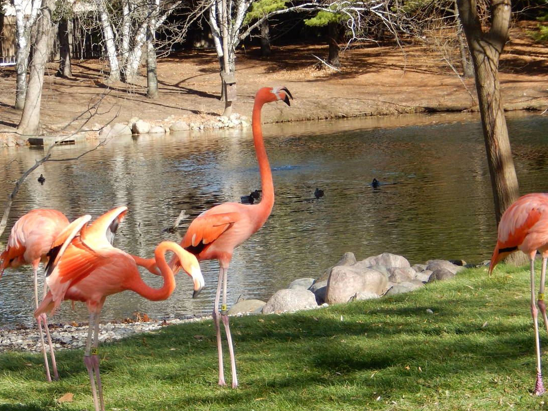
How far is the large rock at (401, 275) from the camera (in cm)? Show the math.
Edge pixels: (387, 273), (416, 273)
True span ≈ 18.5 cm
Span in the image = 416 − 387 = 29 px
Focal length ≈ 2460 px
Depth = focal length × true span / span in the image = 2460 × 18.5 / 29 = 1569.3 cm
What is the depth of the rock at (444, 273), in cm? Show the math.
Edge pixels: (429, 277), (456, 273)
True span ≈ 19.3 cm
Span in the image = √((456 − 429)² + (277 − 273)²) = 27 px
Depth = focal length × true span / span in the image = 2460 × 19.3 / 27 = 1758.4 cm
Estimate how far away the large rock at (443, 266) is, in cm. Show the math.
Edge pixels: (426, 262), (465, 268)
True span ≈ 28.8 cm
Span in the image = √((465 − 426)² + (268 − 262)²) = 39 px
Depth = focal length × true span / span in the image = 2460 × 28.8 / 39 = 1816.6 cm
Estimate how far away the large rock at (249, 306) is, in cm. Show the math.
Edge pixels: (229, 308), (264, 305)
True span ≈ 21.8 cm
Span in the image = √((264 − 229)² + (308 − 305)²) = 35 px
Depth = focal length × true span / span in the image = 2460 × 21.8 / 35 = 1532.2 cm
